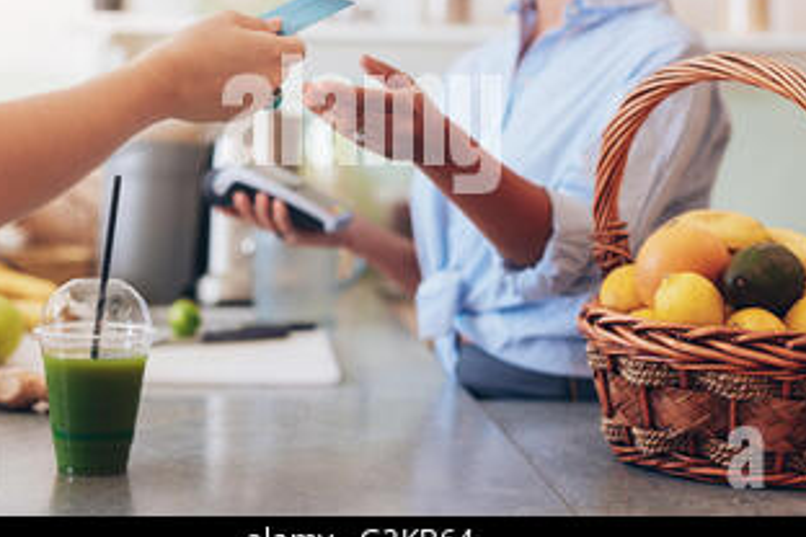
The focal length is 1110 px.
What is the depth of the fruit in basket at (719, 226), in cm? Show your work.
Endpoints: (674, 221), (771, 240)
True size ≈ 8.1 cm
Size in the image = √((771 − 674)² + (240 − 221)²) = 99 px
Depth = focal length × true size ÷ size in the image = 1110 × 8.1 ÷ 99 = 90.8 cm
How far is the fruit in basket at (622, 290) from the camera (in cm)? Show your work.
Endpoints: (626, 263), (626, 312)
True size ≈ 3.9 cm
Size in the image = 312 − 263 = 49 px
Depth = focal length × true size ÷ size in the image = 1110 × 3.9 ÷ 49 = 88.3 cm
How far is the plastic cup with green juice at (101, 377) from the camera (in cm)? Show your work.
Endpoints: (94, 278), (94, 477)
True size ≈ 14.9 cm
Size in the image = 477 − 278 = 199 px
Depth = focal length × true size ÷ size in the image = 1110 × 14.9 ÷ 199 = 83.1 cm
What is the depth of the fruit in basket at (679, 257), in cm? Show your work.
Endpoints: (636, 286), (729, 251)
True size ≈ 7.7 cm
Size in the image = √((729 − 636)² + (286 − 251)²) = 99 px
Depth = focal length × true size ÷ size in the image = 1110 × 7.7 ÷ 99 = 86.3 cm
